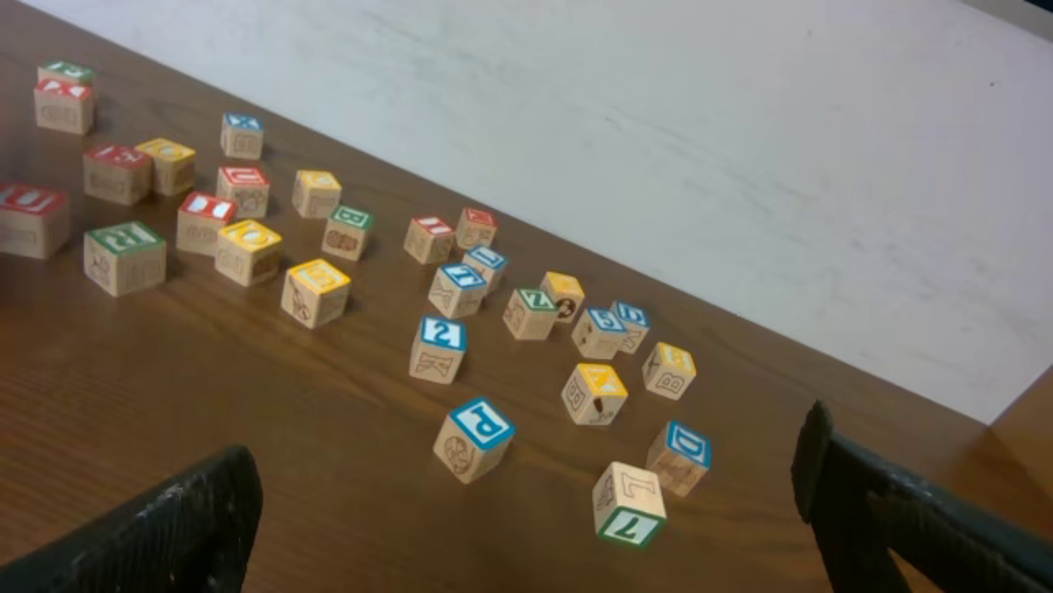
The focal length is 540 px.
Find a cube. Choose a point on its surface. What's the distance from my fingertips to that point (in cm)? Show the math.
Where the fingertips would meet: at (520, 490), depth ≈ 9.5 cm
Cube: at (477, 430), depth ≈ 29.1 cm
Forward = object depth - fingertip depth = 29.1 - 9.5 = 19.6 cm
Right of the fingertips ≈ -2.3 cm
Down from the fingertips ≈ 4.0 cm
Distance = √(forward² + right² + down²) = √(19.6² + (-2.3)² + 4.0²) = 20.1 cm
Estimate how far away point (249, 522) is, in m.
0.091
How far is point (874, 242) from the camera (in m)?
0.569
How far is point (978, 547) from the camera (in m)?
0.060
